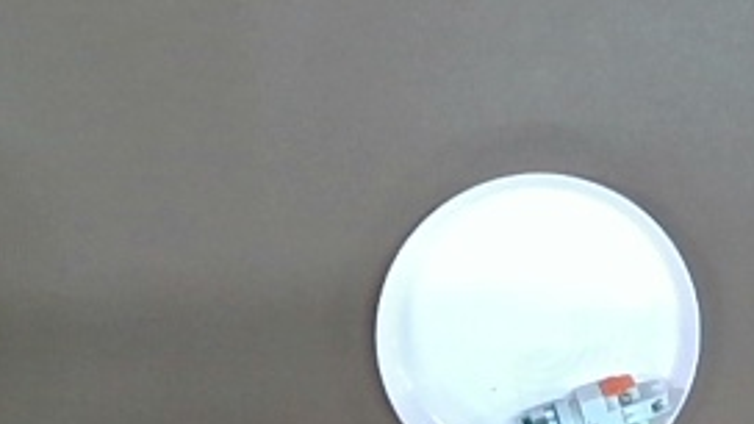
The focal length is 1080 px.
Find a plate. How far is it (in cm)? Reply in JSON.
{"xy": [539, 286], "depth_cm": 62.6}
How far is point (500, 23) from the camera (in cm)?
60.2
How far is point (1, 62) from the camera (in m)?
0.594
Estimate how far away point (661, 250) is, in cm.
62.0
